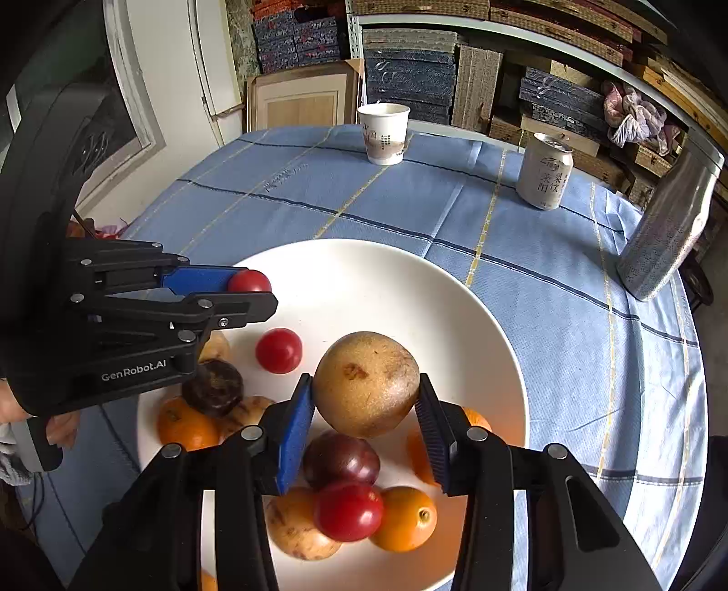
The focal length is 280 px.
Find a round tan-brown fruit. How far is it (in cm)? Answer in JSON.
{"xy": [367, 376], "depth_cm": 10.0}
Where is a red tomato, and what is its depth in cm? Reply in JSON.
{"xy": [350, 509], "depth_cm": 9.3}
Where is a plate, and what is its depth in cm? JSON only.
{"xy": [332, 288], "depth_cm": 21.9}
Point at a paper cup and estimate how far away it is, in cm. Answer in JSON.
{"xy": [382, 120], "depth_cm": 30.3}
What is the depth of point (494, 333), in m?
0.166
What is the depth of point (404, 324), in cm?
20.2
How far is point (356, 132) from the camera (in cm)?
43.6
